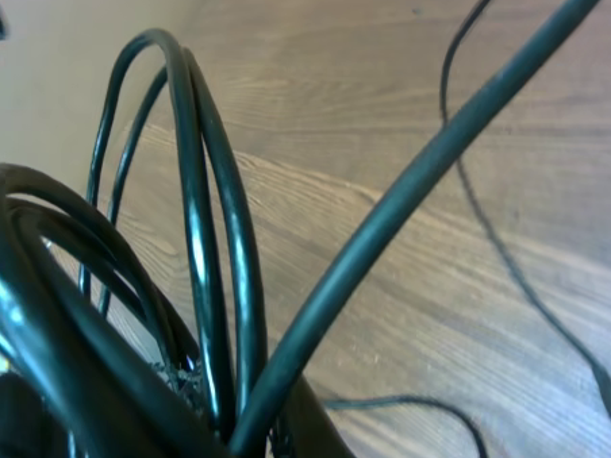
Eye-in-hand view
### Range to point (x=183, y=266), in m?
about 0.563 m

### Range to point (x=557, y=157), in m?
about 0.343 m

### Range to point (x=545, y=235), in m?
about 0.324 m

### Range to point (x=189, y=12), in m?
about 0.959 m

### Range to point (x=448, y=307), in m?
about 0.341 m

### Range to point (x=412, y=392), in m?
about 0.329 m

